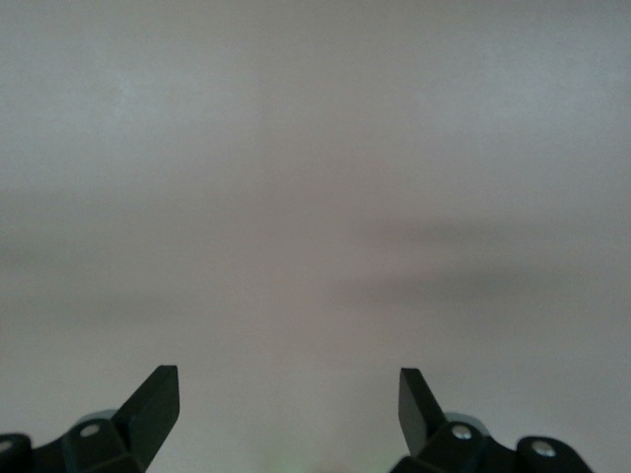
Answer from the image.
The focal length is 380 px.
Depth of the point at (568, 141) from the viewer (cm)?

The point at (568, 141) sits about 50.8 cm away.

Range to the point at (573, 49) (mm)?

It's 482 mm away.

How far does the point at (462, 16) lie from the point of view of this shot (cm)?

The point at (462, 16) sits about 46.7 cm away.

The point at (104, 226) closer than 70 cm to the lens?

Yes

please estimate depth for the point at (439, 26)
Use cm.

Somewhere near 46.8 cm.

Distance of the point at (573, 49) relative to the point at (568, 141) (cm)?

About 11.4 cm, straight-line.

